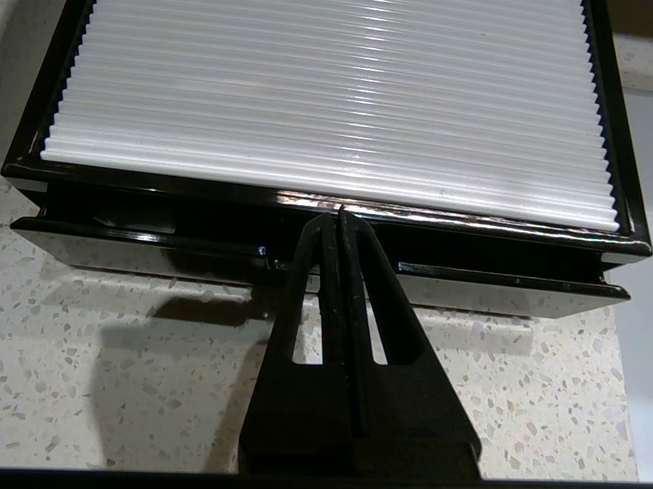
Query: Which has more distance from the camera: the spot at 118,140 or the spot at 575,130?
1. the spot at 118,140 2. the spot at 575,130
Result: 2.
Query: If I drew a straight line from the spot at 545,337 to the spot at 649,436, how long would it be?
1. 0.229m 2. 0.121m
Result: 1.
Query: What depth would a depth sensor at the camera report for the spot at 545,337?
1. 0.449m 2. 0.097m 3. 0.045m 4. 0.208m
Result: 4.
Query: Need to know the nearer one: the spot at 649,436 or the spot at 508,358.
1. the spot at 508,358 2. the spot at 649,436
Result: 1.
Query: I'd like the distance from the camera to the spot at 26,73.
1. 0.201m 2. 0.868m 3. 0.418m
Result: 1.
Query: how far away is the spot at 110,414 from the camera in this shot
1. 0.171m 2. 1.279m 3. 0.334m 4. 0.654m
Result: 1.
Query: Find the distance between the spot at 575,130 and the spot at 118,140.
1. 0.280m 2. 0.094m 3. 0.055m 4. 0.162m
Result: 4.
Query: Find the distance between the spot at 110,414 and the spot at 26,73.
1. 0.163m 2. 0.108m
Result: 1.
